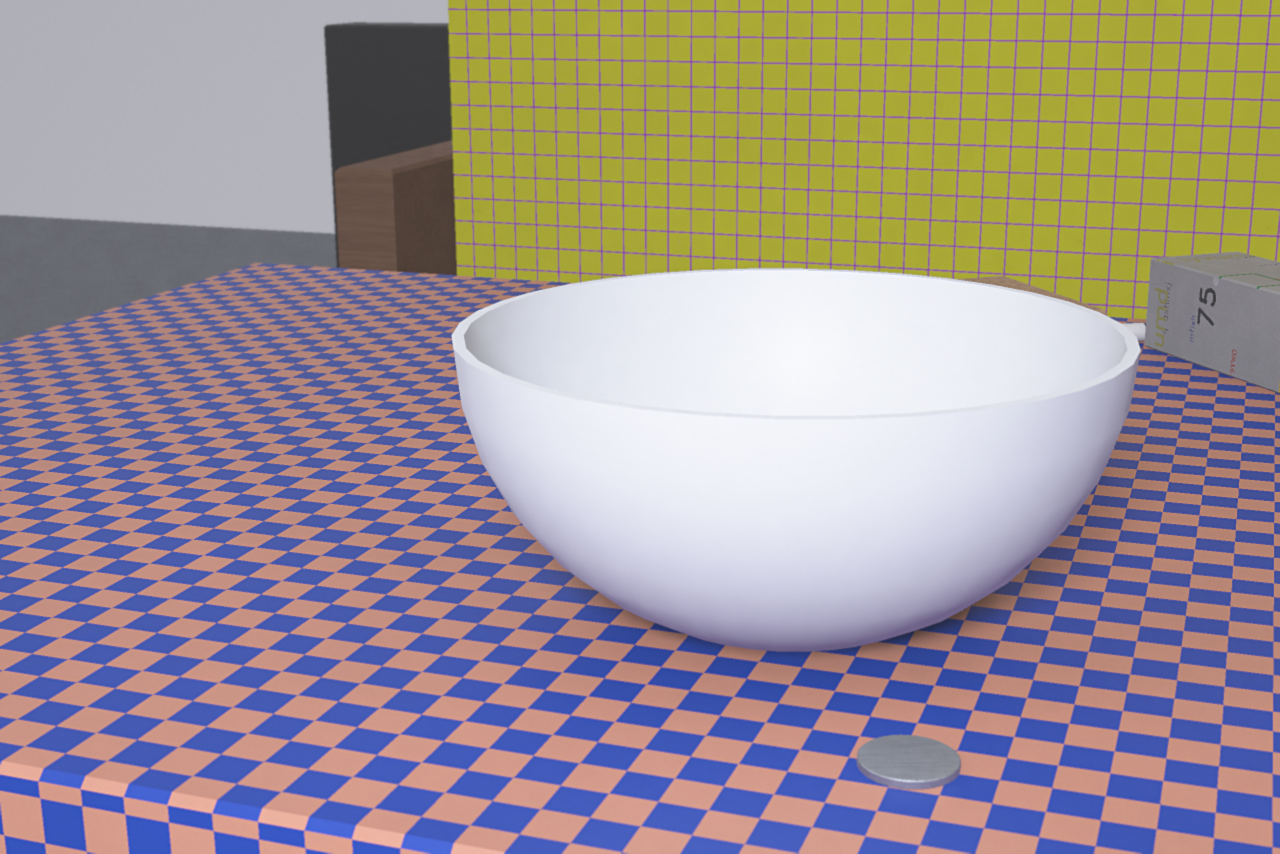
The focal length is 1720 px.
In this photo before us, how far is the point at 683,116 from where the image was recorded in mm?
1120

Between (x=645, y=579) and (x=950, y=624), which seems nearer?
(x=645, y=579)

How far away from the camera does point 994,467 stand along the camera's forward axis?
0.37m

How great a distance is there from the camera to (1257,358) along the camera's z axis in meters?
0.66

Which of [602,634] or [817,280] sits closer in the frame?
[602,634]

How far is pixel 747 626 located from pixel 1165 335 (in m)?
0.39

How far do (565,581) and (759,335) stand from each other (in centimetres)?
10.3

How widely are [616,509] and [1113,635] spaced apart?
0.14m

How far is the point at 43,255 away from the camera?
17.738 ft

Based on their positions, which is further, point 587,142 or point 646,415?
point 587,142

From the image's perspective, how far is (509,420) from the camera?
15.35 inches

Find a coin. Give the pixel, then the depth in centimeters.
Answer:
(908, 762), 35.8 centimeters

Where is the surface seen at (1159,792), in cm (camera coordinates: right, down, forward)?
(10.6, 7.4, 34.9)

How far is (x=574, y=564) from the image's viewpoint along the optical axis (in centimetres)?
40.9

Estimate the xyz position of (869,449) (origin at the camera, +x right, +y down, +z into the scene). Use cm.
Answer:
(4.8, 0.5, 35.6)

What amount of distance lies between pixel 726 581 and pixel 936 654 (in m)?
0.07

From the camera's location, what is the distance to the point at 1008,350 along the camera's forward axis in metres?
0.48

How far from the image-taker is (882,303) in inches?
20.04
